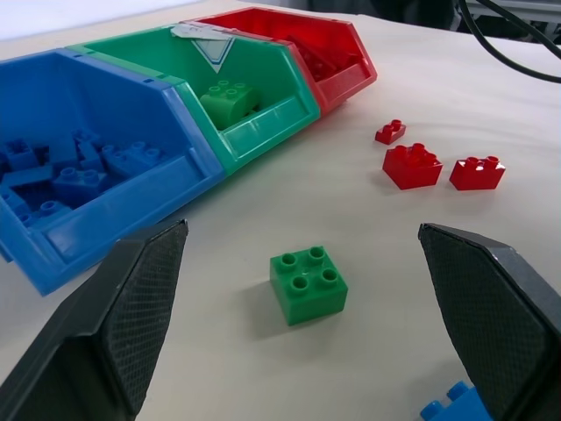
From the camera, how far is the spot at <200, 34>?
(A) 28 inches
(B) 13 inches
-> (B)
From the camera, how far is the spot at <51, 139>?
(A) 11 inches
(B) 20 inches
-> (A)
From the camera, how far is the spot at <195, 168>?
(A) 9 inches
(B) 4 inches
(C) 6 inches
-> (A)
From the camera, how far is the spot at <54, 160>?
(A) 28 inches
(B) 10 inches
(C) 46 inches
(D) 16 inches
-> (B)
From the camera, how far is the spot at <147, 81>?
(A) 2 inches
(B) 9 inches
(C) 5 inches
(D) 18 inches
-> (B)
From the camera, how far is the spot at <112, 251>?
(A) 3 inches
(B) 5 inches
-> (A)
